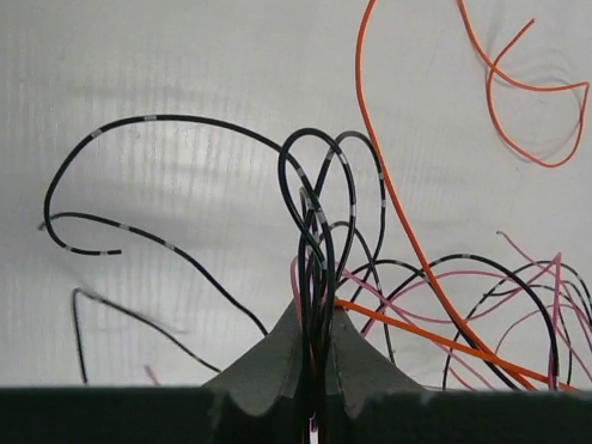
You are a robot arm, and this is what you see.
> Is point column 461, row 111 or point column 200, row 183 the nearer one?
point column 200, row 183
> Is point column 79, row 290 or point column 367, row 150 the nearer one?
point column 79, row 290
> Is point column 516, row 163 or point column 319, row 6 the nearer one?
point column 319, row 6
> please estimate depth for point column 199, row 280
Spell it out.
twenty centimetres
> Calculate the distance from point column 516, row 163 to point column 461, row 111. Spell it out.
six centimetres
